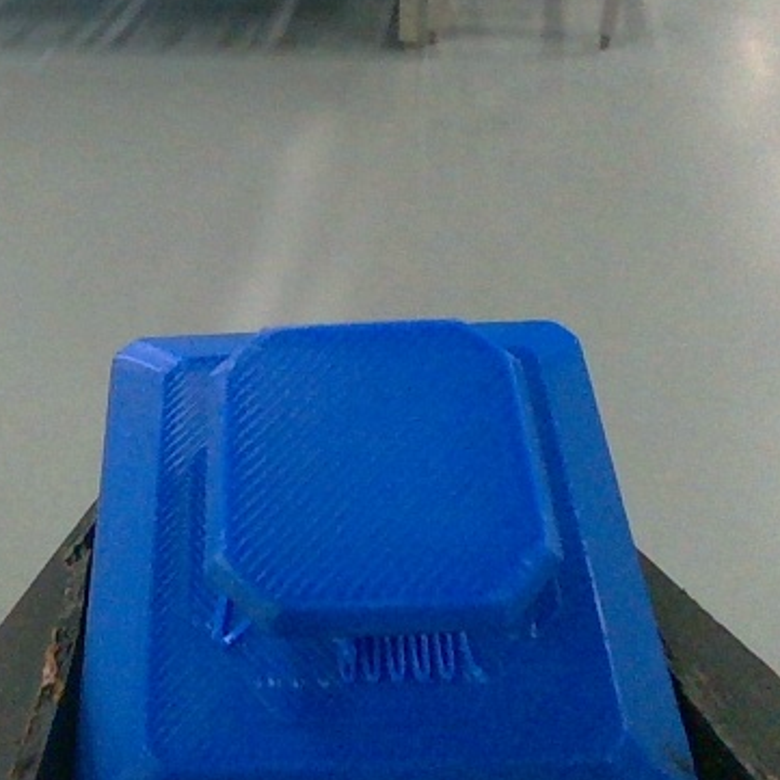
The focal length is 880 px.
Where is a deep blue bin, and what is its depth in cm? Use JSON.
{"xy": [370, 608], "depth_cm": 6.2}
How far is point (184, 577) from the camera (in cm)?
7.0
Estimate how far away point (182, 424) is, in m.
0.075
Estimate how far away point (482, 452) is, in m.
0.071
